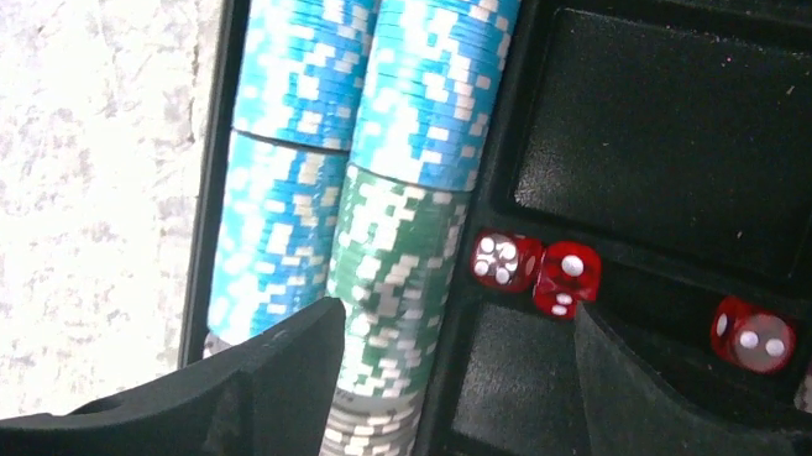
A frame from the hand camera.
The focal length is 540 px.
A grasp on the red die near (570,267) requires a jaw opening of about 0.018 m.
The camera is separated from the red die near (570,267) by 0.161 m.
